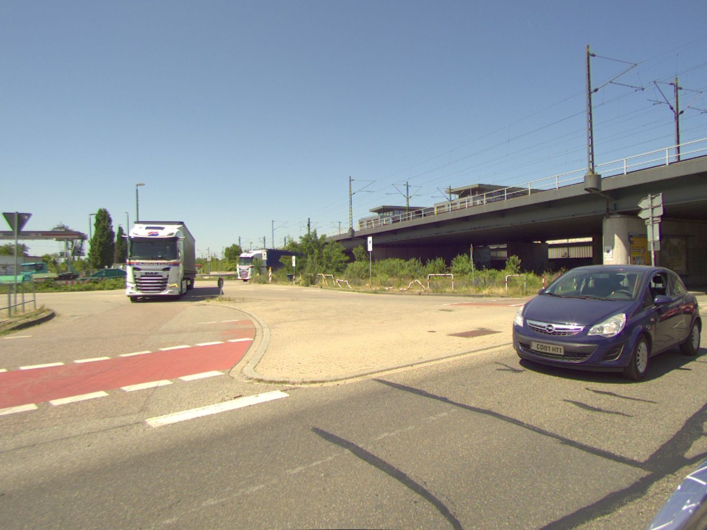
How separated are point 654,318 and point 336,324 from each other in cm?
735

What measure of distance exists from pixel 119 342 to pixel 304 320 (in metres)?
5.08

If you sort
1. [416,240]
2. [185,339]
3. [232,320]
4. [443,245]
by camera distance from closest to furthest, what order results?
[185,339], [232,320], [416,240], [443,245]

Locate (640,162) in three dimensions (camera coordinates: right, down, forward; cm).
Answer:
(1671, -576, 2574)

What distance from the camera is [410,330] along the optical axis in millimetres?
10096

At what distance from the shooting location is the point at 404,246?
71667 millimetres

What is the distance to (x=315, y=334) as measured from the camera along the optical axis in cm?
982

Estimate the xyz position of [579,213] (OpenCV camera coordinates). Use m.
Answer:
(16.33, -3.57, 31.89)

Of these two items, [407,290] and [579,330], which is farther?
[407,290]

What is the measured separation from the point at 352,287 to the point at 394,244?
41.8m

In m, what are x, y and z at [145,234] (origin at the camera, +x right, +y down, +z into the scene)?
(-10.40, -1.47, 21.81)

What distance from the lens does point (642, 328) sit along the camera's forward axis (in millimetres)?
5589

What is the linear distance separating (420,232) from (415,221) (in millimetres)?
3481

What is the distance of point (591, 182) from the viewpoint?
90.7 feet

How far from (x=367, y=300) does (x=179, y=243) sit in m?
10.6

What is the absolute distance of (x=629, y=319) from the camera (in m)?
5.65

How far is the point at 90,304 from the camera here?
20260 millimetres

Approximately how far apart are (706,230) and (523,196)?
13.8 meters

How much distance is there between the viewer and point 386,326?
11.0 m

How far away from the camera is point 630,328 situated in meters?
5.53

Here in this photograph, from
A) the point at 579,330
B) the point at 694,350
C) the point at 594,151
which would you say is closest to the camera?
the point at 579,330

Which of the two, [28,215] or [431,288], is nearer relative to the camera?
[28,215]

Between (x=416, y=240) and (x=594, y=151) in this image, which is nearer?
(x=594, y=151)
